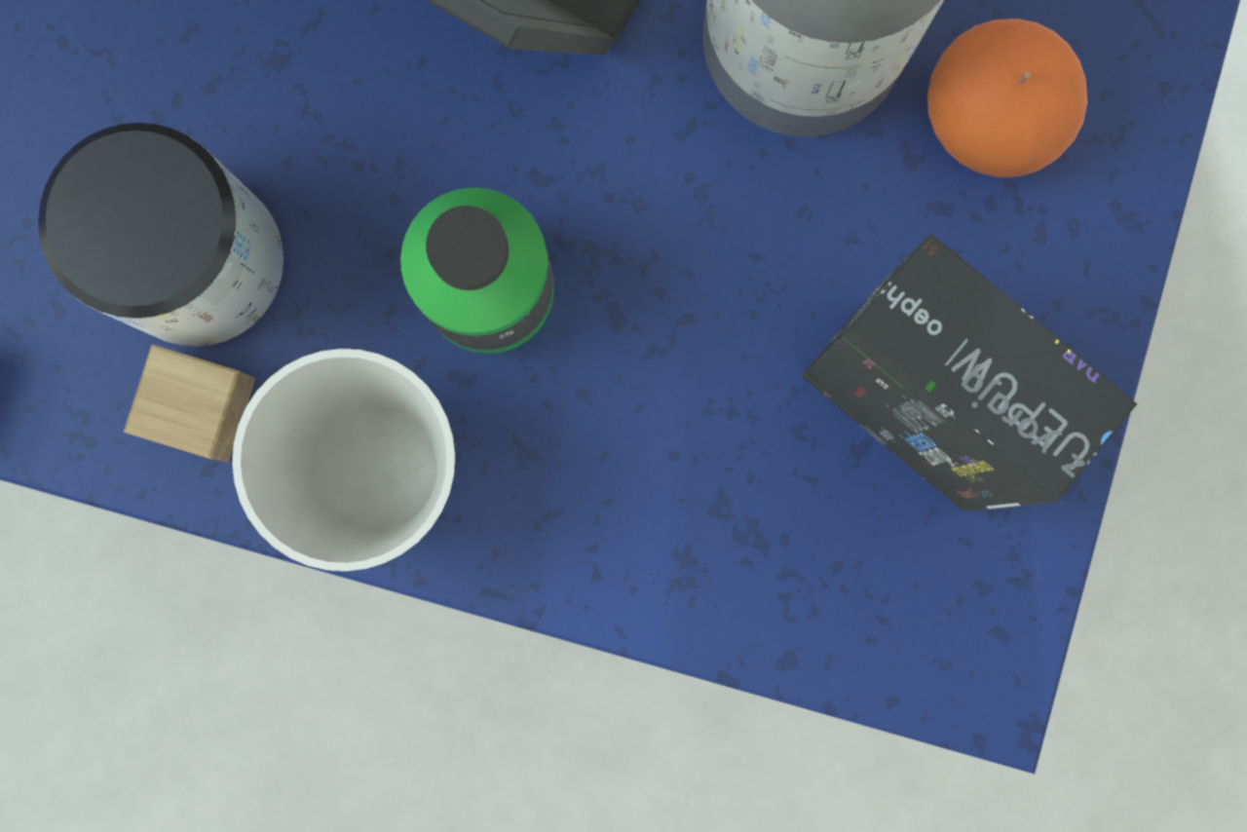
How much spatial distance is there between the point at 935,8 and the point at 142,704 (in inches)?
42.96

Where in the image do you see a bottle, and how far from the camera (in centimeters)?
(478, 270), 70.9 centimeters

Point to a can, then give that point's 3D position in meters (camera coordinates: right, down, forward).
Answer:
(160, 236), at (-0.172, -0.067, 0.717)

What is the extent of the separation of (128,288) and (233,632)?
2.957ft

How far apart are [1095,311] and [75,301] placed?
437 mm

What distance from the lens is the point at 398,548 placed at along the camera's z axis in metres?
0.723

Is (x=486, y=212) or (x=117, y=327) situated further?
(x=117, y=327)

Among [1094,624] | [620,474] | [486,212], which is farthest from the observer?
[1094,624]

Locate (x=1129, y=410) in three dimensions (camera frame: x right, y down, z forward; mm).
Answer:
(169, -2, 642)

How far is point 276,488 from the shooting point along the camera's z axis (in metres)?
0.762

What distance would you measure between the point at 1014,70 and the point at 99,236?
1.191 feet

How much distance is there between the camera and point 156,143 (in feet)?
2.359

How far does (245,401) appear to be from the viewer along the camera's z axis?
0.815 m

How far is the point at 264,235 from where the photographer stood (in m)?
0.780

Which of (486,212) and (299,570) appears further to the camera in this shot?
(299,570)

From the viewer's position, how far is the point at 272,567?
62.25 inches

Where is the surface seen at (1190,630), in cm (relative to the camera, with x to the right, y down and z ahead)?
(46.4, 17.6, 157.8)

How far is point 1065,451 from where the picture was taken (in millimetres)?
641

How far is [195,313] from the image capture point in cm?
74.0
